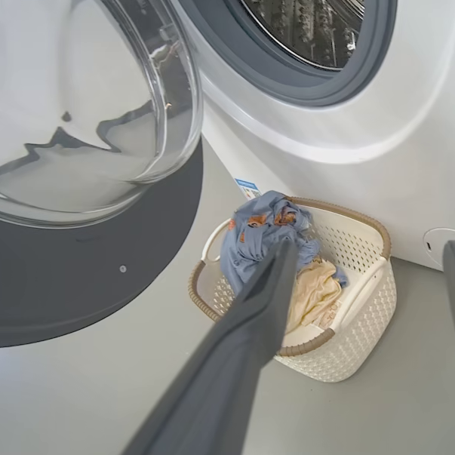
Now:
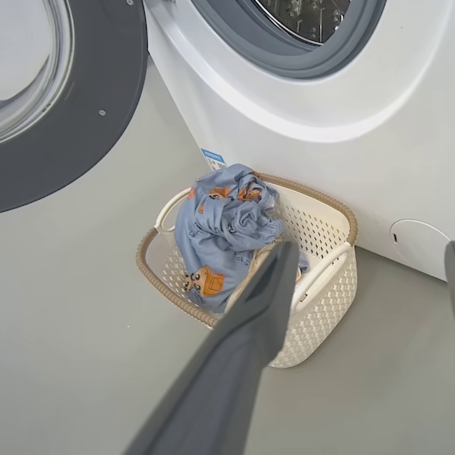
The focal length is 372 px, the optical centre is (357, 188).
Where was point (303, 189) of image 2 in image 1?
[335, 209]
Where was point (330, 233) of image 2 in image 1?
[365, 247]
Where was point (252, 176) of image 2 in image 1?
[285, 201]
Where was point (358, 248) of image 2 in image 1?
[394, 260]
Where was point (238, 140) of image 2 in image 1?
[270, 169]
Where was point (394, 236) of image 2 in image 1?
[427, 245]
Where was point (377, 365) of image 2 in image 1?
[426, 373]
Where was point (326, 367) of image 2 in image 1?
[377, 378]
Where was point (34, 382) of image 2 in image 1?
[110, 413]
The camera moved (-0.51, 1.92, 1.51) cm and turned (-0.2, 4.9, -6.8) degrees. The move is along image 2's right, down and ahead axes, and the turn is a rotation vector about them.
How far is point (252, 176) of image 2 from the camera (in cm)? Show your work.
Same point in image 1: (285, 201)
Lens distortion: small
Without the rotation = (285, 201) rotated by (0.2, -4.9, 6.8) degrees = (250, 189)
Shift in y = 189 - 176 = 13 px
Pixels from centre = 189 - 188 = 1 px
Depth = (focal length × move down - pixels from centre × move ahead) / shift = (372 × 1.92 - 1 × 1.51) / 13 = (714.24 - 1.51) / 13 = 712.73 / 13 = 54.8 cm
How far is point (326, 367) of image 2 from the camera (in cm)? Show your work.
Same point in image 1: (377, 378)
Lens distortion: small
Without the rotation = (377, 378) rotated by (0.2, -4.9, 6.8) degrees = (323, 376)
Shift in y = 376 - 367 = 9 px, too small to triangulate
Estimated depth ≈ 45.9 cm
